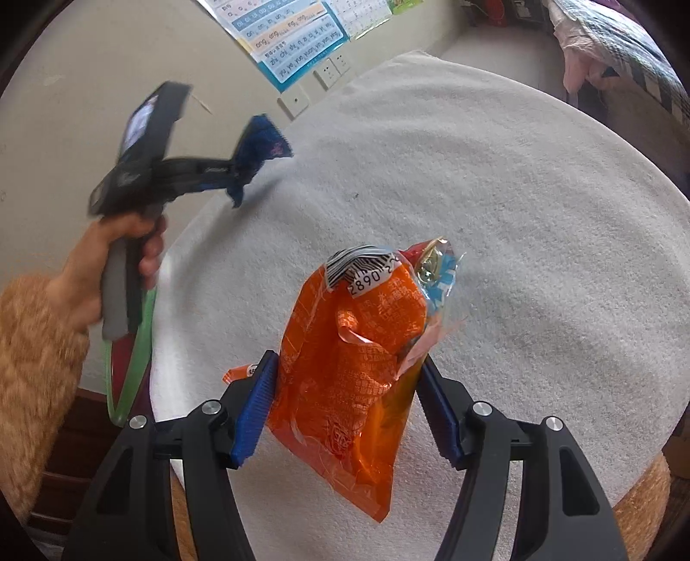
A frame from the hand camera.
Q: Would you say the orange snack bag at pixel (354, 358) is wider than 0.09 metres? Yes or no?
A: No
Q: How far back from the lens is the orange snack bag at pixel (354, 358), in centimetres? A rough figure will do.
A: 9 centimetres
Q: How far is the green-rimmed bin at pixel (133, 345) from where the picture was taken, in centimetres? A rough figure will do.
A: 25 centimetres
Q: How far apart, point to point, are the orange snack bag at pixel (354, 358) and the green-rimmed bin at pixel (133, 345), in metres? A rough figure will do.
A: 0.32 metres
